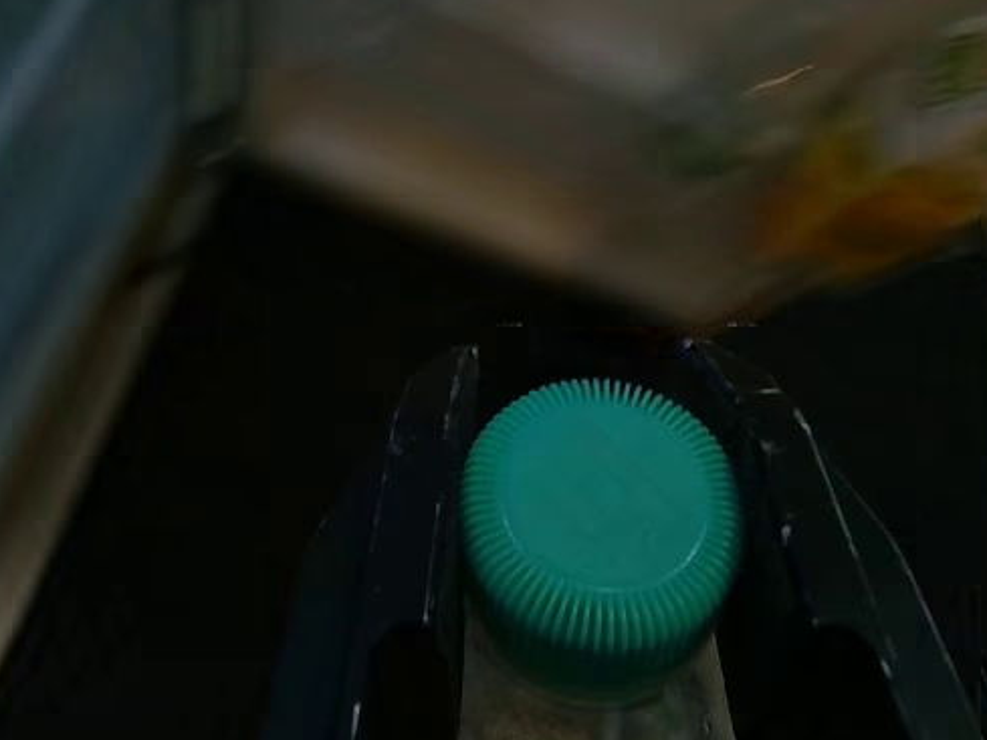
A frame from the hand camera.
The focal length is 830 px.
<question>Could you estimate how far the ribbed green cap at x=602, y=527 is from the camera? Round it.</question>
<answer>The depth is 0.08 m.</answer>
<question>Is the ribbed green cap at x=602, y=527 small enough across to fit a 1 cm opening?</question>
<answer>no</answer>
